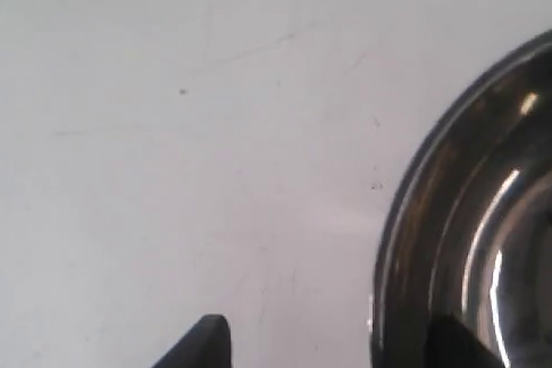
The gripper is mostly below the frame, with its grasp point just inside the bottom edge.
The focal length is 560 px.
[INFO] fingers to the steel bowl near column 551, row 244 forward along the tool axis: 1.0 inches
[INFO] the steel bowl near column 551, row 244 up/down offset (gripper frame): Up: 0.6 inches
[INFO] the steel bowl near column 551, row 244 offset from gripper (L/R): Right: 2.2 inches
